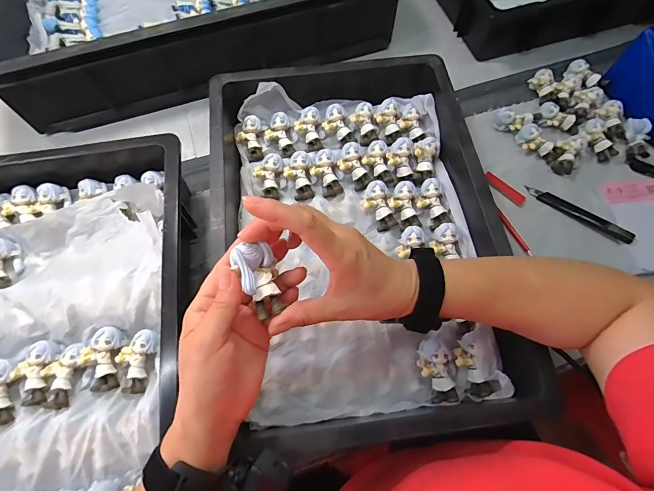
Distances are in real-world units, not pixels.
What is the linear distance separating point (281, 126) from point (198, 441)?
1.283 feet

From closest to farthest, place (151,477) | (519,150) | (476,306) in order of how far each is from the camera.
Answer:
(151,477) < (476,306) < (519,150)

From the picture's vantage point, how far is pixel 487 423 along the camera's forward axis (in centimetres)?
30.7

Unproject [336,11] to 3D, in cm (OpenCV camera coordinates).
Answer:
(1.4, -33.2, 50.8)

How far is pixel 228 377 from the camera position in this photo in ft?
0.84

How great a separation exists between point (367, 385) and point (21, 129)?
634 mm

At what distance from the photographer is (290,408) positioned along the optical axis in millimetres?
367

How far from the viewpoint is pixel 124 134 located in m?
0.55

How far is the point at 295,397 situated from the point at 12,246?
378mm

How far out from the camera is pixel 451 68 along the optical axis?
629 millimetres

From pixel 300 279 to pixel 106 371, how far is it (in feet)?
0.77

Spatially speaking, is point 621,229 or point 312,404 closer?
point 312,404

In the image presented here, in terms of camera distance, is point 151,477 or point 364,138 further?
point 364,138

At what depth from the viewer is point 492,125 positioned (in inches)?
20.84

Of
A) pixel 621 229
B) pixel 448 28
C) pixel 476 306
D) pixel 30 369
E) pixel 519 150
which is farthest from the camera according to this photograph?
pixel 448 28

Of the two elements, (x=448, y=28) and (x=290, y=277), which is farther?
(x=448, y=28)

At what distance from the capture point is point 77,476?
13.22 inches

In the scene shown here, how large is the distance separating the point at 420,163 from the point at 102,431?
1.512ft

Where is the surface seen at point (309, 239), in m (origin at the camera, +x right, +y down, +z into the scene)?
(-0.012, -0.004, 0.245)

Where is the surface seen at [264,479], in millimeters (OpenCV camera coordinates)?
(-45, 166, 254)

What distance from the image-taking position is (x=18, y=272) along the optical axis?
42.7cm

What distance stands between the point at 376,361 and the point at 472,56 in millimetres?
524

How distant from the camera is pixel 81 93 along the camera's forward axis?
501 mm
